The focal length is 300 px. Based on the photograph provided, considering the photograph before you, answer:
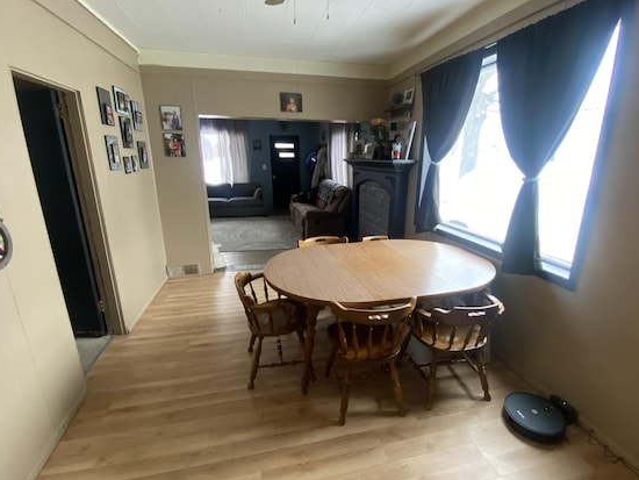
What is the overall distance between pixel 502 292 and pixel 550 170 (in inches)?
35.5

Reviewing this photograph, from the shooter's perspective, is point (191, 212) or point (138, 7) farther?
point (191, 212)

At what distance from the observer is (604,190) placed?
1.53m

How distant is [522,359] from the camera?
6.82 ft

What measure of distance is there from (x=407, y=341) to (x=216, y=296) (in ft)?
7.19

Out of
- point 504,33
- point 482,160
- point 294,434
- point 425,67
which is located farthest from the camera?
point 425,67

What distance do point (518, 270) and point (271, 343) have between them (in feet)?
6.38

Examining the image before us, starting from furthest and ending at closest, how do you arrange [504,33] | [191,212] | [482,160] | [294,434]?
[191,212] > [482,160] > [504,33] > [294,434]

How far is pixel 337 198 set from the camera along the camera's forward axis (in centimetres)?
519

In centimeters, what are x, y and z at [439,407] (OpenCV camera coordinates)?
(75, 104, 186)

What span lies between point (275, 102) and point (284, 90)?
19 cm

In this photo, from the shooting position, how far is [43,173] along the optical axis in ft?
7.71

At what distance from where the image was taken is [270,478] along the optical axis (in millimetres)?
1471

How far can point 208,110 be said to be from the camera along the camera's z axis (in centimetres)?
363

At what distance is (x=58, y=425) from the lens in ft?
5.63

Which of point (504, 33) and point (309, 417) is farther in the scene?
point (504, 33)

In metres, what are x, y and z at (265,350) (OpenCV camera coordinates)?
(-0.43, 0.89, 2.47)

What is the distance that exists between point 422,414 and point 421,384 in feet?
0.85

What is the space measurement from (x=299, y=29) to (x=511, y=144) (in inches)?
82.1

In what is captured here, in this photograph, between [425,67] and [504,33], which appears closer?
[504,33]

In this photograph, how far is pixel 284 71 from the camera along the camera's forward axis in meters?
3.67

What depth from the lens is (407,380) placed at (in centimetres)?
208

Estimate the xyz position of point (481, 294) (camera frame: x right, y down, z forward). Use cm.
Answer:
(115, 39, 212)
